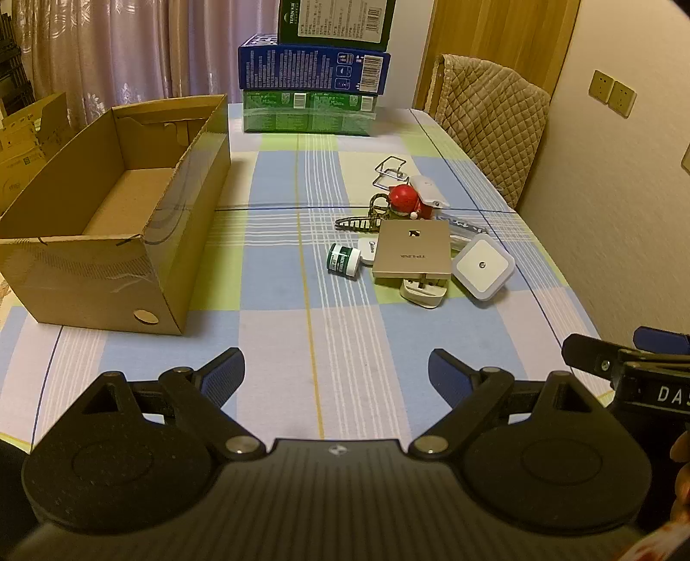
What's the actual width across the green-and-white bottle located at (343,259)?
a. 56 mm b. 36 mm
b.
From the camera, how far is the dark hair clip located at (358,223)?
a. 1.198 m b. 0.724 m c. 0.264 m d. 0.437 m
d.
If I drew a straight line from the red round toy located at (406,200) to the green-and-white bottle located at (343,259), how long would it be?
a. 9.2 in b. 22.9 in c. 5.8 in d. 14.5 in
c.
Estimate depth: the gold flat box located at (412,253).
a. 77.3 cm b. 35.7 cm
b.
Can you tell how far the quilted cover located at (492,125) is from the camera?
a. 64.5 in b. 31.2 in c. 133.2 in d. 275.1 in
b.
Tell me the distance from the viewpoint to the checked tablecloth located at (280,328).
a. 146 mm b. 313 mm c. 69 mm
b.
